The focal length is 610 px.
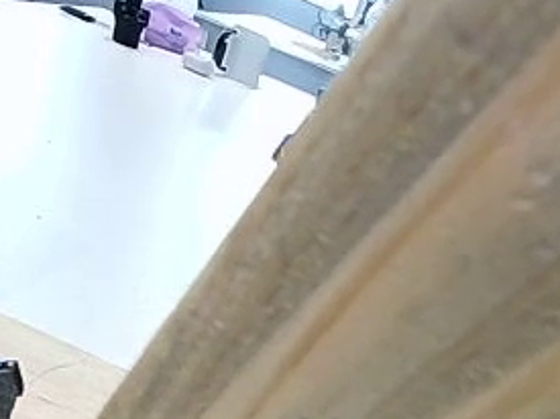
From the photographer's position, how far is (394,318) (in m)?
0.071

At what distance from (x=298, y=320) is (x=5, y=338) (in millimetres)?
205

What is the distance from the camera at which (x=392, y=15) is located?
69 mm

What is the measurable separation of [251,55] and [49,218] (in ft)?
3.113

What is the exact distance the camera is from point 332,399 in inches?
3.03

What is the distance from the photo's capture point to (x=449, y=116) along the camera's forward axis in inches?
2.65

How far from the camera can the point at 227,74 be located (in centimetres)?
132.6

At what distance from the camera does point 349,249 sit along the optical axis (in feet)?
0.239

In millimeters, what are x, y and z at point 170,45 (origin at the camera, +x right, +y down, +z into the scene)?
(-219, -316, 1353)

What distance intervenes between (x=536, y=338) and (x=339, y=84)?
0.118 feet

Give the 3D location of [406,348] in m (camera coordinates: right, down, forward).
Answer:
(0.015, 0.016, 0.072)

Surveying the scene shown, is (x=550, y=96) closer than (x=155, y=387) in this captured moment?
Yes

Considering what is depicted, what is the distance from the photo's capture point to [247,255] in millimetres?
79

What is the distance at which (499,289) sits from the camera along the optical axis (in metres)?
0.067

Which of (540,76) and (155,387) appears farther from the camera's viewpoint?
(155,387)

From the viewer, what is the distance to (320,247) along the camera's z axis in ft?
0.244

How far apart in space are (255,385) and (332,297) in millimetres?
18

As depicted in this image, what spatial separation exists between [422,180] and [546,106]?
0.045ft

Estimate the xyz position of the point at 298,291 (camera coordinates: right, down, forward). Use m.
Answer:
(0.002, 0.010, 0.077)
